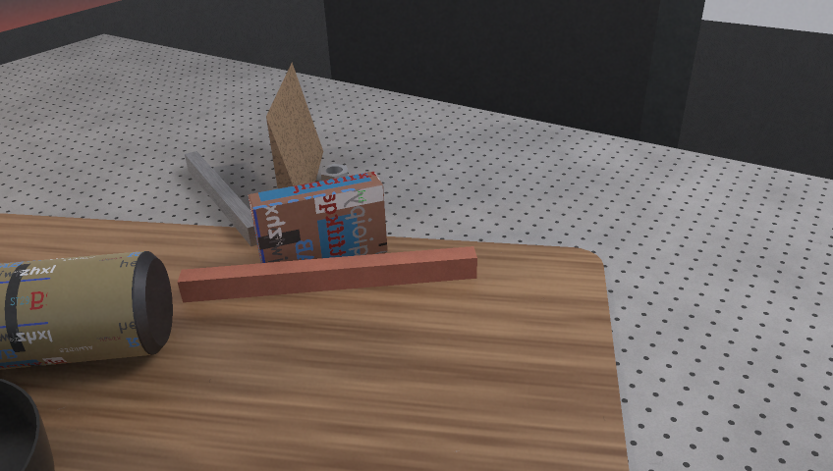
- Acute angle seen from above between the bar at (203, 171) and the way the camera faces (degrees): 32 degrees
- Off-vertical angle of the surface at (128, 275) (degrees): 68 degrees
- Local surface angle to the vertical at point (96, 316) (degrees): 27 degrees
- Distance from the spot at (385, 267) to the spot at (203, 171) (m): 0.190 metres
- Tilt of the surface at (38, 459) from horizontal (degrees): 87 degrees
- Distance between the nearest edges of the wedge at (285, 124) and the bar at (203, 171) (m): 0.022 metres
